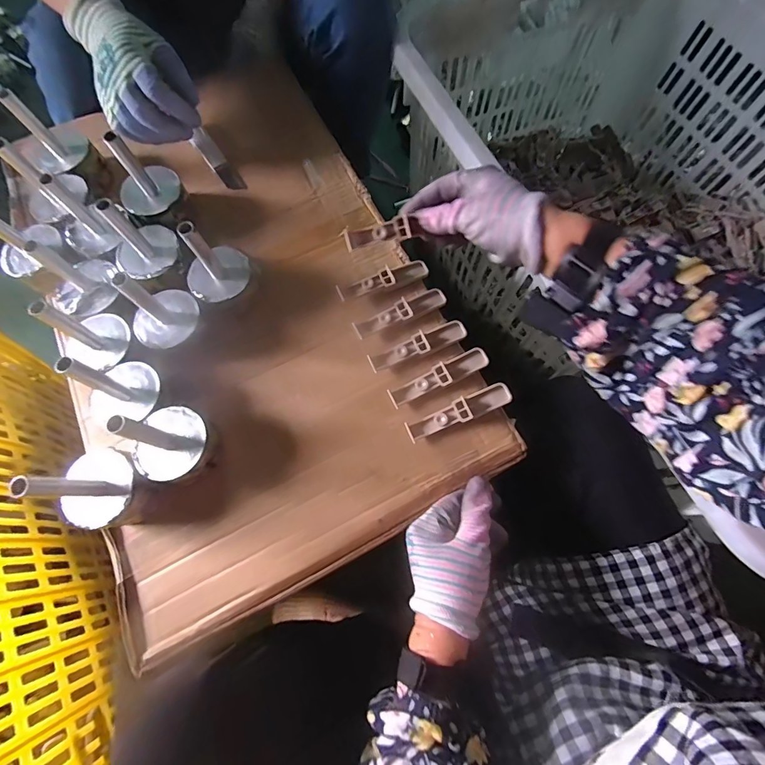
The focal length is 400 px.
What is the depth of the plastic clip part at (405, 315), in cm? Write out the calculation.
Edges: (355, 328), (444, 295)
Physical span ≈ 9.6 cm
Span in the image = √((444 − 355)² + (328 − 295)²) = 95 px
Distance from the camera = focal length × physical span ÷ span in the image = 400 × 9.6 ÷ 95 = 40.4 cm
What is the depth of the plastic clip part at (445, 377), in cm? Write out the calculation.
Edges: (390, 397), (487, 356)
Physical span ≈ 10.0 cm
Span in the image = √((487 − 390)² + (397 − 356)²) = 105 px
Distance from the camera = focal length × physical span ÷ span in the image = 400 × 10.0 ÷ 105 = 38.1 cm
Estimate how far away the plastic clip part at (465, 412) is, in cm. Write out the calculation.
Edges: (406, 431), (510, 391)
Physical span ≈ 10.1 cm
Span in the image = √((510 − 406)² + (431 − 391)²) = 111 px
Distance from the camera = focal length × physical span ÷ span in the image = 400 × 10.1 ÷ 111 = 36.4 cm
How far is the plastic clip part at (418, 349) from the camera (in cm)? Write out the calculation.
Edges: (369, 362), (465, 329)
Physical span ≈ 9.9 cm
Span in the image = √((465 − 369)² + (362 − 329)²) = 102 px
Distance from the camera = focal length × physical span ÷ span in the image = 400 × 9.9 ÷ 102 = 38.8 cm
